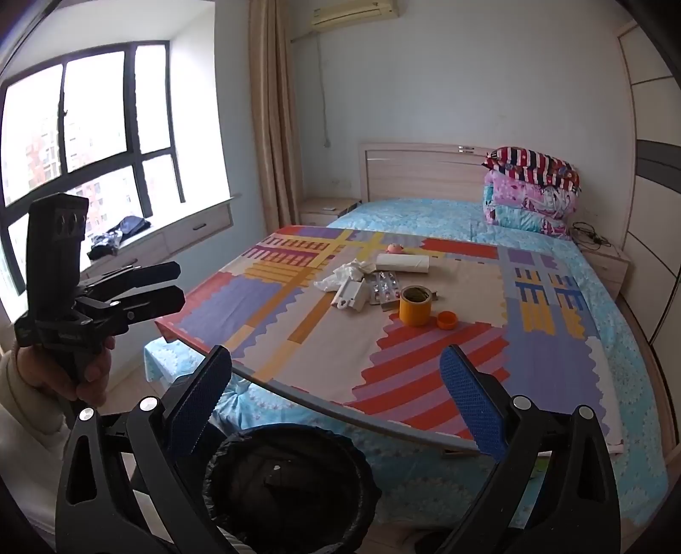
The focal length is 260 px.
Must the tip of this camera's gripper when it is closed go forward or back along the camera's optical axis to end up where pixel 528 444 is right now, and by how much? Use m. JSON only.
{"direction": "back", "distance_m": 0.083}

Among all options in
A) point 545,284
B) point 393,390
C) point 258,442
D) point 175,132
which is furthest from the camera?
point 175,132

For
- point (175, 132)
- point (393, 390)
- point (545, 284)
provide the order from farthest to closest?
point (175, 132) → point (545, 284) → point (393, 390)

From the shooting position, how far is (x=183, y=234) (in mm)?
1455

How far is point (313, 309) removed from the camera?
0.424 m

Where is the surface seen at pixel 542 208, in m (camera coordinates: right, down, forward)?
(1.212, -0.423, 1.182)

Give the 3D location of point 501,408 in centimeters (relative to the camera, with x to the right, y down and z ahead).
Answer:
(5.2, 4.1, 6.5)

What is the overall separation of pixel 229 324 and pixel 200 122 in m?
1.960

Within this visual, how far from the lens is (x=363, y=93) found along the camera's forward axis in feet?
5.831

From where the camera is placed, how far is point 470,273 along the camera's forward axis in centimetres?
46.0

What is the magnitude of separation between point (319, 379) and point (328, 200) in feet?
7.126

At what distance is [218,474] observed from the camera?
0.913ft

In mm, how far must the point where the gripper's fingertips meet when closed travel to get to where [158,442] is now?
96

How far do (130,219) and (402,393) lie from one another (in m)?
1.985

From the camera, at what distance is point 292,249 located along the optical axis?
63.3cm

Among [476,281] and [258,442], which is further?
[476,281]

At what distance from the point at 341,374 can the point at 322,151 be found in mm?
2314

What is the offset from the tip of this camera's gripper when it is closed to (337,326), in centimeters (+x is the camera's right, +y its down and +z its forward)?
(-0.5, 3.3, 25.5)

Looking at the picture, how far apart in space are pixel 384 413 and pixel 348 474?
0.139m

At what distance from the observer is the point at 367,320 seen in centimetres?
38.7

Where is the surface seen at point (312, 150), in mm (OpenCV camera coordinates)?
(-255, -1211, 2257)

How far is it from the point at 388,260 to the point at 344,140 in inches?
78.04

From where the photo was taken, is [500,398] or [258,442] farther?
[258,442]

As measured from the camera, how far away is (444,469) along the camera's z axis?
14.62 inches

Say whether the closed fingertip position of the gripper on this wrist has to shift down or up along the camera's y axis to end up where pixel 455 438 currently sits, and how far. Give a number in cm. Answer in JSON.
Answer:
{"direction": "down", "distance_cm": 12.3}

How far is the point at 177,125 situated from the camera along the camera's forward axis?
1675mm

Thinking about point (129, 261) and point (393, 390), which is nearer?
point (393, 390)
